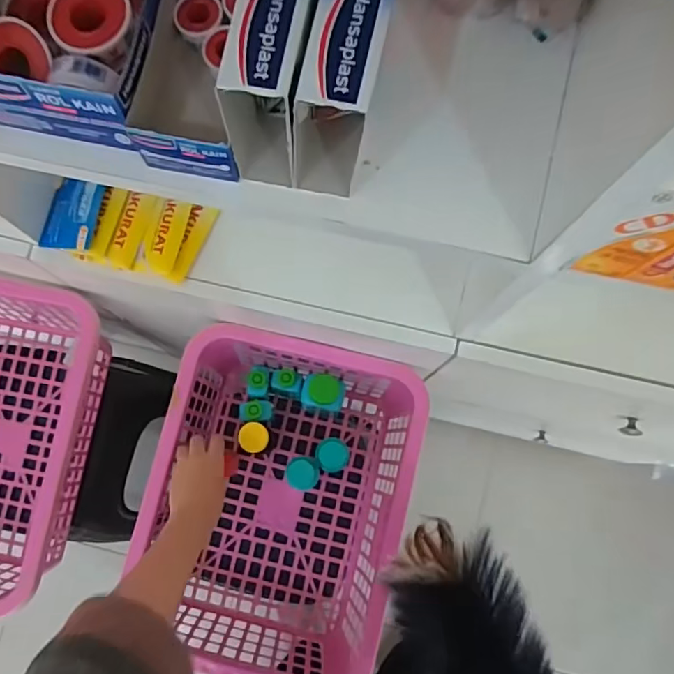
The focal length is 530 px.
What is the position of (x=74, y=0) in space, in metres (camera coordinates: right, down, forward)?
(-0.174, -0.219, 0.364)

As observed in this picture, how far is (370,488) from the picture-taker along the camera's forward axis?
2.501ft

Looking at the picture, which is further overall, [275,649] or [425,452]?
[425,452]

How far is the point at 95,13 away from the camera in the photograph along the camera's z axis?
36.3cm

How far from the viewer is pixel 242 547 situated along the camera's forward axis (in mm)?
741

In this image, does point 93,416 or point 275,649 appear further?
point 93,416

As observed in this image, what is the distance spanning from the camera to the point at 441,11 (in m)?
0.399

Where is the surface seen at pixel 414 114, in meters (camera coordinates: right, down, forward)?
(0.054, -0.157, 0.406)

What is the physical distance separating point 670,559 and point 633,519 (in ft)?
0.367

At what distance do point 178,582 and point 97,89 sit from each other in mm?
431

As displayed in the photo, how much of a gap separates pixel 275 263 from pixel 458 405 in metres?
0.660

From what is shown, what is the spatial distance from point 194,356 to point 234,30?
43.5 centimetres

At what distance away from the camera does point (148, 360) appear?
122.5cm

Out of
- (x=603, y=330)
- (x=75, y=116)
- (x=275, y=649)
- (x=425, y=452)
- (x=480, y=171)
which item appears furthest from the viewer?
(x=425, y=452)

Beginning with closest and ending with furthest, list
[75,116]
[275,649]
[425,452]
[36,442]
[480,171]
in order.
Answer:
1. [75,116]
2. [480,171]
3. [275,649]
4. [36,442]
5. [425,452]

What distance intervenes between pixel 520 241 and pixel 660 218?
9.4 cm

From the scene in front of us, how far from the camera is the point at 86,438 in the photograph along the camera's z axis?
2.503 feet

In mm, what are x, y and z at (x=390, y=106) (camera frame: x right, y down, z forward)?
(37, -163, 405)

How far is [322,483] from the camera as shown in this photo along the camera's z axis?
76.6cm

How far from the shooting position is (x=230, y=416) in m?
0.786

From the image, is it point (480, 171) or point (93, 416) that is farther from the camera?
point (93, 416)

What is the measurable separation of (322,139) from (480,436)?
1.000 metres

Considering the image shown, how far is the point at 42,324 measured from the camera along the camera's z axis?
799 mm
